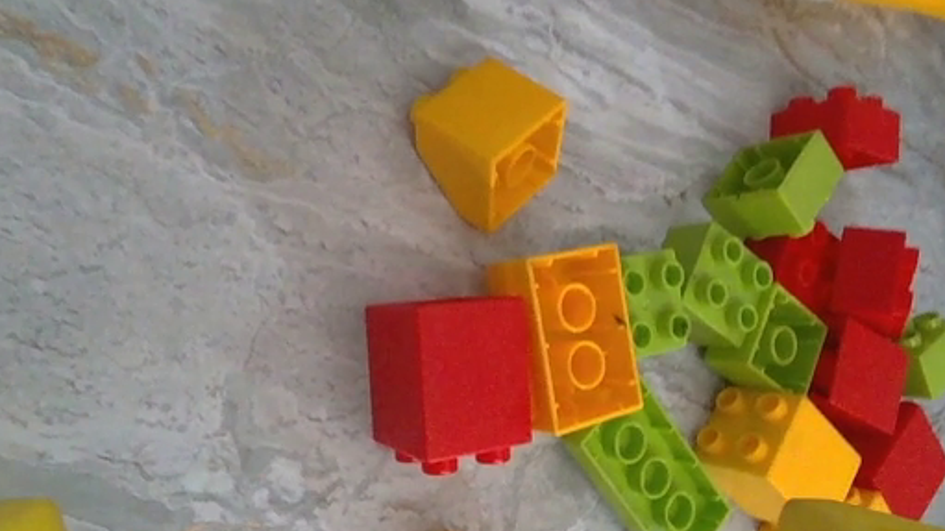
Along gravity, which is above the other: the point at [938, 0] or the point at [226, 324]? The point at [938, 0].
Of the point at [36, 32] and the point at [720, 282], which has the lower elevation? The point at [36, 32].
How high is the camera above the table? Approximately 7 inches.
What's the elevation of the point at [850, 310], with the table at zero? Approximately 1 inch.
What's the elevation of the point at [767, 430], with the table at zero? Approximately 1 inch.
